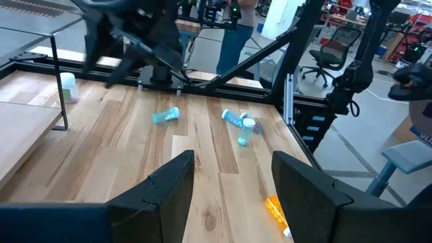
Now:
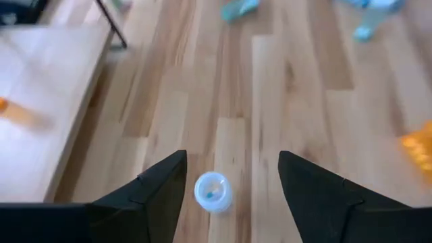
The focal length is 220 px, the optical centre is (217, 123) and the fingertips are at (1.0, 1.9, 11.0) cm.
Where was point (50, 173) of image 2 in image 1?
out of view
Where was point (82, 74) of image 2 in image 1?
[22, 140]
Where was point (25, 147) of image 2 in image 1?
out of view
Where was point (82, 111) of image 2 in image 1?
[11, 172]
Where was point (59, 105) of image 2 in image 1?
out of view
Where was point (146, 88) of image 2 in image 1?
[79, 162]
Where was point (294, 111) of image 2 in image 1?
[200, 184]
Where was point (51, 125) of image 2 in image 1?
out of view
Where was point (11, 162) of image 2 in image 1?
out of view
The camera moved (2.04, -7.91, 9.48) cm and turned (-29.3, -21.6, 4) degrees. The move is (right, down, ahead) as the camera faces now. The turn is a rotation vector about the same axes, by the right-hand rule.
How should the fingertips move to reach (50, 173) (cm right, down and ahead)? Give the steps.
Same point in image 1: out of view, so can't triangulate
Depth by eye ≈ 22.4 cm
Right of the camera ≈ -17.2 cm
Down from the camera ≈ 5.2 cm
From the fingertips = (right, down, depth) - fingertips = (-17.2, 5.2, 22.4) - (1.0, 1.9, 11.0) = (-18.2, 3.3, 11.4) cm
Is that point where the fingertips would close? no
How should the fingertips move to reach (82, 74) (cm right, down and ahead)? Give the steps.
Same point in image 1: (22, 140)
Lens distortion: small
With the camera's turn undone = (22, 140) rotated by (29.3, 21.6, -4) degrees = (127, 39)
Shift in x = 127 - 82 = 45 px
Pixels from centre = 127 - 217 = -90 px
Depth = (focal length · move right - pixels from centre · move ahead) / shift = (220 · 2.04 - (-90) · 9.48) / 45 = (448.8 - (-853.2)) / 45 = 1302 / 45 = 28.9 cm
Right of the camera ≈ -18.0 cm
Down from the camera ≈ -6.5 cm
From the fingertips = (right, down, depth) - fingertips = (-18.0, -6.5, 28.9) - (1.0, 1.9, 11.0) = (-19.0, -8.4, 17.9) cm
Is that point where the fingertips would close? no
